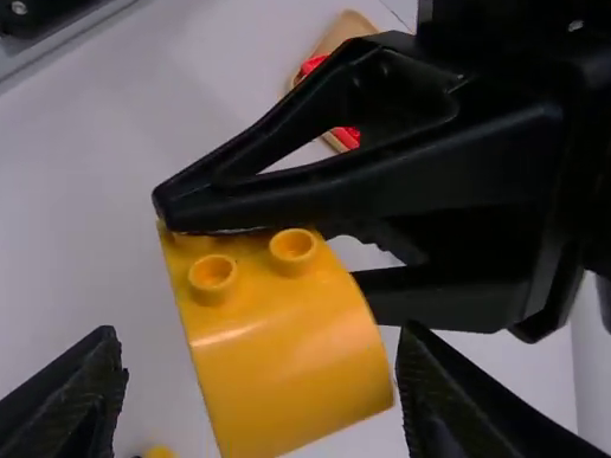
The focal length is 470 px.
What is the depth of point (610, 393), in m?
0.55
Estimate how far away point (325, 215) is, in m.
0.09
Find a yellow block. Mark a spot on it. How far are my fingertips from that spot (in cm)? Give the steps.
Where the fingertips would meet: pixel (260, 349), depth ≈ 9.5 cm
Yellow block: pixel (283, 333), depth ≈ 7.8 cm
Forward = object depth - fingertip depth = 7.8 - 9.5 = -1.7 cm
Right of the fingertips ≈ 0.4 cm
Down from the fingertips ≈ -0.9 cm
Total distance = √(forward² + right² + down²) = √((-1.7)² + 0.4² + (-0.9)²) = 2.0 cm
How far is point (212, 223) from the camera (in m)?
0.09
